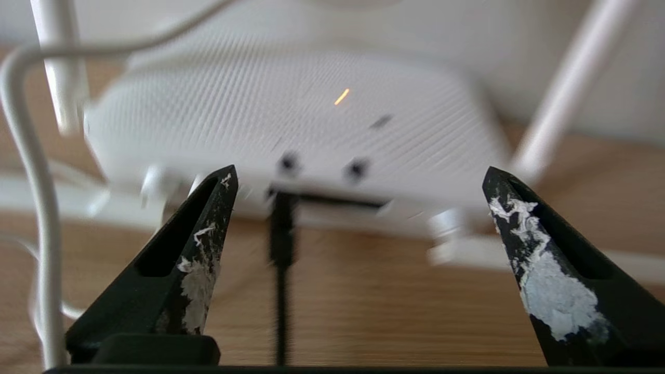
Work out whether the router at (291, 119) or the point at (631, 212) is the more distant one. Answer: The point at (631, 212).
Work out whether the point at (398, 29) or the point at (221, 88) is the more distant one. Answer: The point at (398, 29).
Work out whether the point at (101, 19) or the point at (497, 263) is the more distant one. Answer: The point at (101, 19).
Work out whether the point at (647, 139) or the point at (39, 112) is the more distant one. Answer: The point at (647, 139).
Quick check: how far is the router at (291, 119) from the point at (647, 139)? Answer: 30.4 cm.
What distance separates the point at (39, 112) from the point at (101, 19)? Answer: 7.3 cm.
